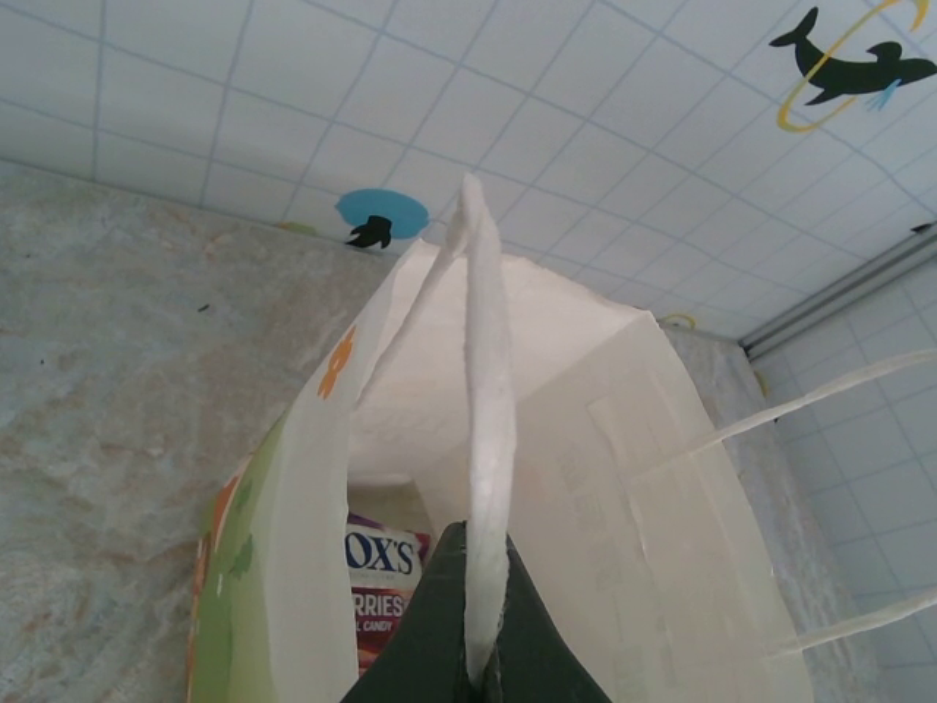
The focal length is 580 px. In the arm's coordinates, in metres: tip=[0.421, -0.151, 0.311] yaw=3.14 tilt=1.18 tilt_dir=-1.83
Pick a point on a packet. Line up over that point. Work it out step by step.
Packet: at (384, 579)
Going straight down, the gripper lands at: (177, 701)
Error right in the image ≈ 0.081 m
Error up in the image ≈ 0.057 m
Image right, in the arm's axes = (cos(yaw), sin(yaw)) = (cos(3.14), sin(3.14)) = (-1.000, 0.002)
Image up, in the arm's axes = (-sin(yaw), cos(yaw)) = (-0.002, -1.000)
Move = error right · image right + error up · image up = 0.081 · (-1.000, 0.002) + 0.057 · (-0.002, -1.000) = (-0.081, -0.057) m
Target = tip + move = (0.421, -0.151) + (-0.081, -0.057) = (0.340, -0.208) m
Length of the move = √((-0.081)² + (-0.057)²) = 0.099 m
Lined up to begin with (within 0.02 m)? 0.099 ≥ 0.02, so no
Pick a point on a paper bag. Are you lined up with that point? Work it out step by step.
Paper bag: at (615, 482)
Going straight down, the gripper lands at: (177, 701)
Error right in the image ≈ 0.131 m
Error up in the image ≈ 0.074 m
Image right, in the arm's axes = (cos(yaw), sin(yaw)) = (cos(3.14), sin(3.14)) = (-1.000, 0.002)
Image up, in the arm's axes = (-sin(yaw), cos(yaw)) = (-0.002, -1.000)
Move = error right · image right + error up · image up = 0.131 · (-1.000, 0.002) + 0.074 · (-0.002, -1.000) = (-0.131, -0.074) m
Target = tip + move = (0.421, -0.151) + (-0.131, -0.074) = (0.290, -0.225) m
Length of the move = √((-0.131)² + (-0.074)²) = 0.150 m
Lined up (within 0.02 m)? 0.150 ≥ 0.02, so no
